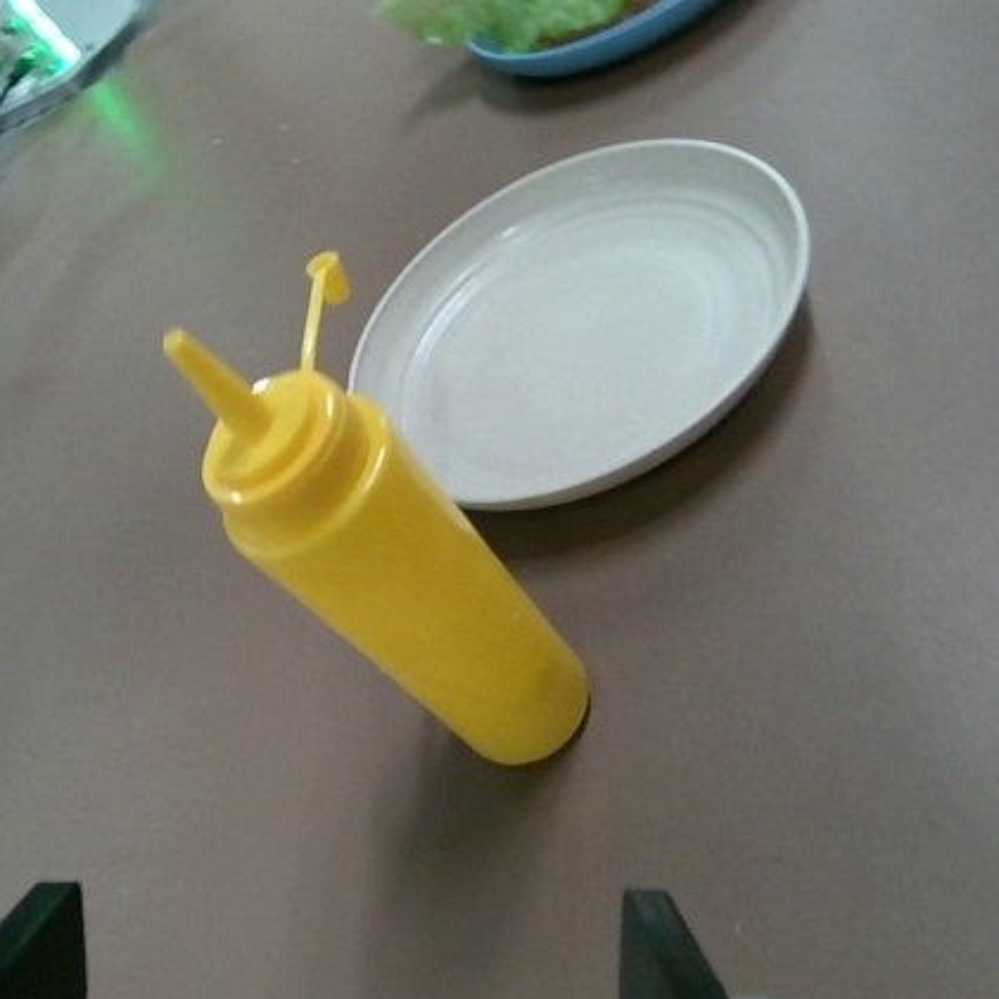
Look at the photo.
Find the gripper-frame vertical offset from the pointing axis to the yellow squeeze bottle.
Answer: Looks like 58 millimeters up.
Advance the TCP 20 millimeters along its approach direction: would it remain short of the yellow squeeze bottle?
Answer: yep
Relative to my fingertips, how far to the side is the yellow squeeze bottle?
Answer: From here, 2 millimeters right.
